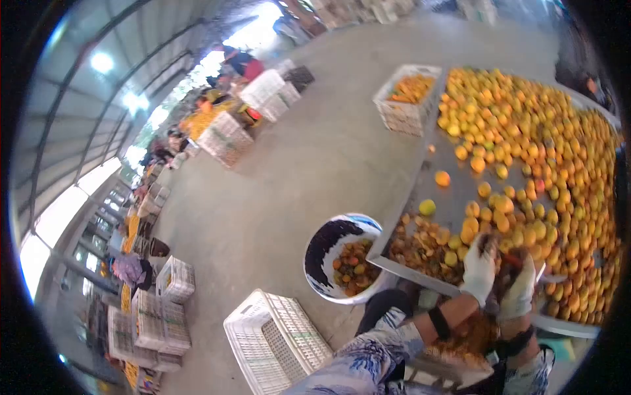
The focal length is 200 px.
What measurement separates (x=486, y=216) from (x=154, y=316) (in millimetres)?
2420

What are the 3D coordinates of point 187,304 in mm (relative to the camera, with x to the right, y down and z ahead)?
(-1326, 1076, 1428)

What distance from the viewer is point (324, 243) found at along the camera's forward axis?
787 mm

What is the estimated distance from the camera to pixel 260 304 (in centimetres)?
90.2

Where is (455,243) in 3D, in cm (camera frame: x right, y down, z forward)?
(33.0, 12.1, 40.9)

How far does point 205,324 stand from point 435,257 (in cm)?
187.4

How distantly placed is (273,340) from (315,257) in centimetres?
69.2

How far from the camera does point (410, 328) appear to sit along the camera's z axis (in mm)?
269

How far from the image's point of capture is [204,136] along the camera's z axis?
2.24 m

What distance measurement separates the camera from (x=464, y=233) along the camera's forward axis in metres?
0.39

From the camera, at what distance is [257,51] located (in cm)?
775.4

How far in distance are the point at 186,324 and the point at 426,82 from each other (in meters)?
2.89

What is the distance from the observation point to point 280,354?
34.17 inches

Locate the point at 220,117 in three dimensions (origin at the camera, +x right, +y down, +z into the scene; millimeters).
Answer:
(-1250, -946, 2115)

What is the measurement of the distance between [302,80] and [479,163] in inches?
102.13

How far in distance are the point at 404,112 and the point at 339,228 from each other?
0.80m

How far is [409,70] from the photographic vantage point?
1.28 meters

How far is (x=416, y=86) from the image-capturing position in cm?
112.0
